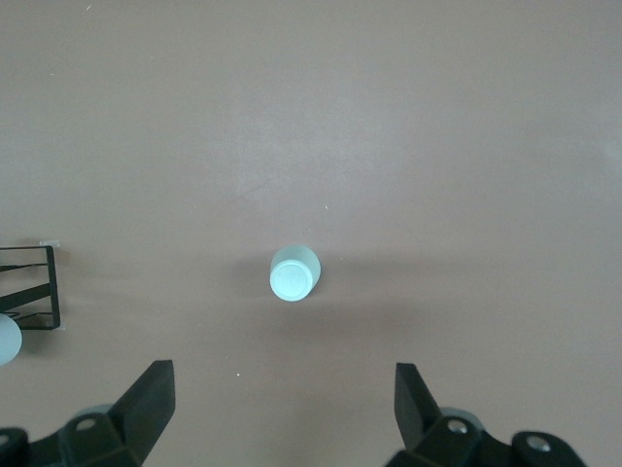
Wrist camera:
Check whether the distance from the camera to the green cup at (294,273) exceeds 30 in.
no
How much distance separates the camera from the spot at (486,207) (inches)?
22.2 in, roughly.
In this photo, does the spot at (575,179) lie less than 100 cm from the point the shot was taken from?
yes
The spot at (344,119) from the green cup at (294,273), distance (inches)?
Best guess: 9.5 in.
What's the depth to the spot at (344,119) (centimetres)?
55.4 cm.
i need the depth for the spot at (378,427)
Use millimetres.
Approximately 603 mm.
